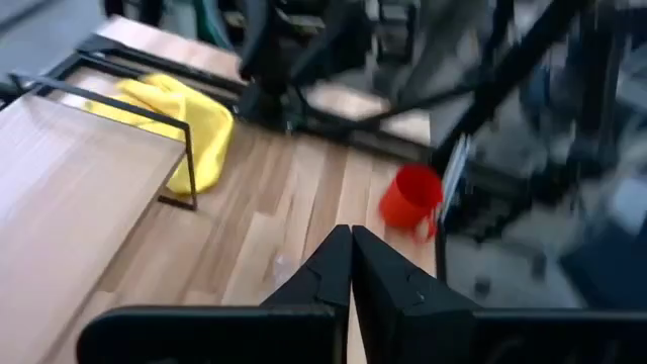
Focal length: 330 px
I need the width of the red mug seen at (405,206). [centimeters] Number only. 8.1
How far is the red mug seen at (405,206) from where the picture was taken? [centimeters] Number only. 51.1
